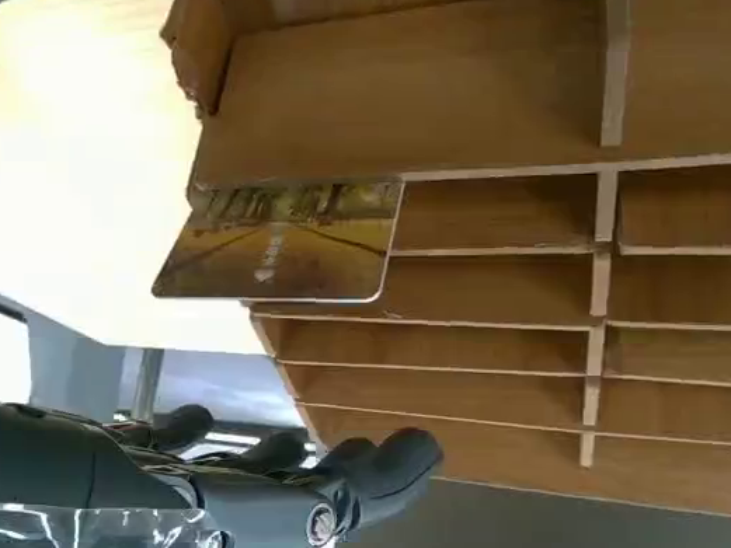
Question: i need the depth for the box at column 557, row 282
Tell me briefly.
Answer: Somewhere near 17.1 cm.

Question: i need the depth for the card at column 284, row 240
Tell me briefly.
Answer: Somewhere near 13.6 cm.

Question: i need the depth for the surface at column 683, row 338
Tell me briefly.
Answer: Somewhere near 17.8 cm.

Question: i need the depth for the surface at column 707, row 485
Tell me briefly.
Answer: Somewhere near 20.7 cm.

